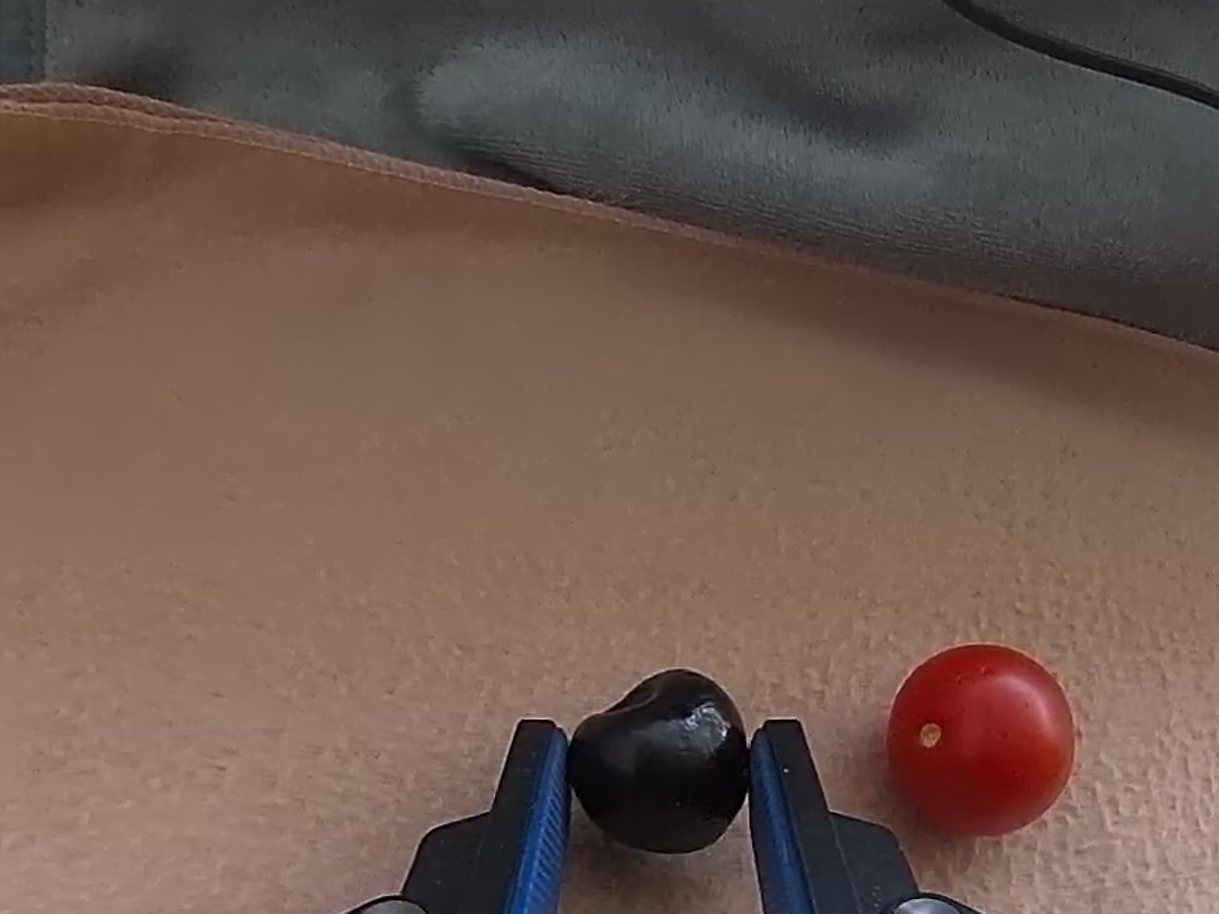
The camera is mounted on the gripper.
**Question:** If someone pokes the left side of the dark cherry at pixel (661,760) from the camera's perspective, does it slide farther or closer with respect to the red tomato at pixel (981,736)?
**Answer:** closer

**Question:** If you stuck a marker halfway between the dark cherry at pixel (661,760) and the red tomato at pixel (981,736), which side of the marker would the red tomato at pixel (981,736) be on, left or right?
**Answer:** right

